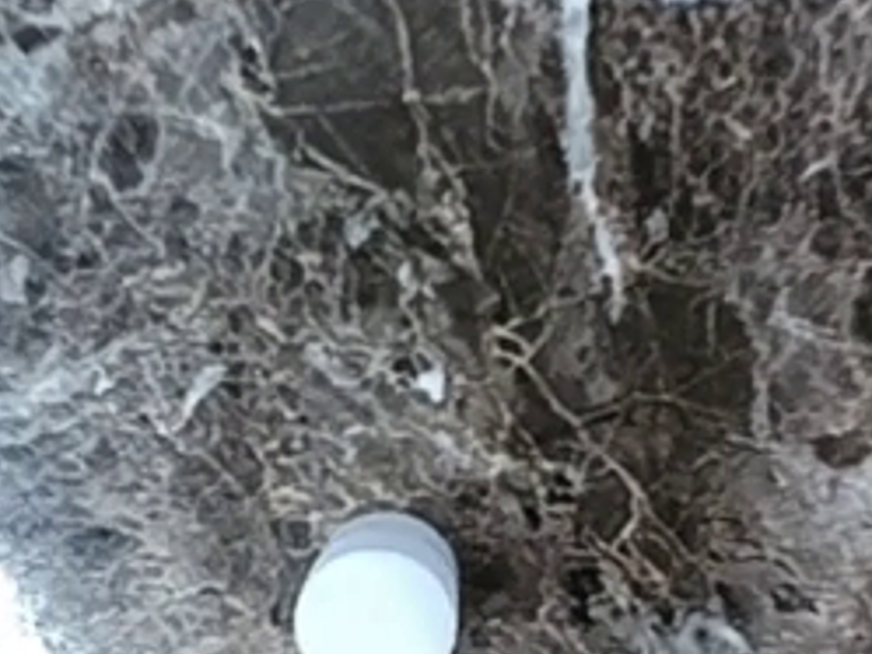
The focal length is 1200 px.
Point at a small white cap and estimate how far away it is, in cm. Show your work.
Pixel: (379, 606)
Opposite edges: (299, 606), (457, 606)
Span in pixels = 457 - 299 = 158 px
True span ≈ 1.9 cm
Depth = focal length * true span / span in pixels = 1200 * 1.9 / 158 = 14.4 cm
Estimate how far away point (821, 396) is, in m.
0.157
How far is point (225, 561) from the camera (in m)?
0.160
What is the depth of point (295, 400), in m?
0.160
